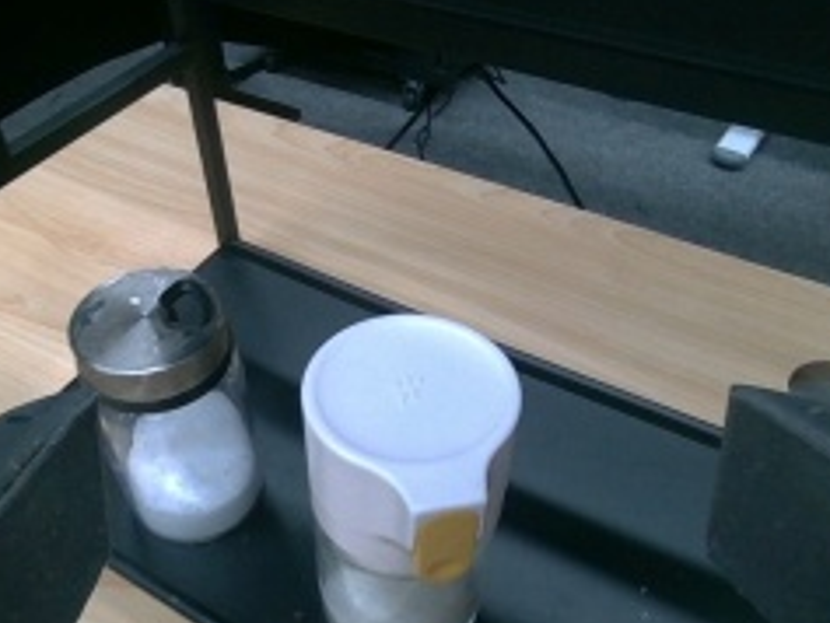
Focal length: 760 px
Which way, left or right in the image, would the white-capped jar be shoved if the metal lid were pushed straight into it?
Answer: right
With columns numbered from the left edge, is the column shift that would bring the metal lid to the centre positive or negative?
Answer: positive
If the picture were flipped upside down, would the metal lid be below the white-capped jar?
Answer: yes
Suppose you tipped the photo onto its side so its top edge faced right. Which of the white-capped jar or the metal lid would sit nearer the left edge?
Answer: the white-capped jar
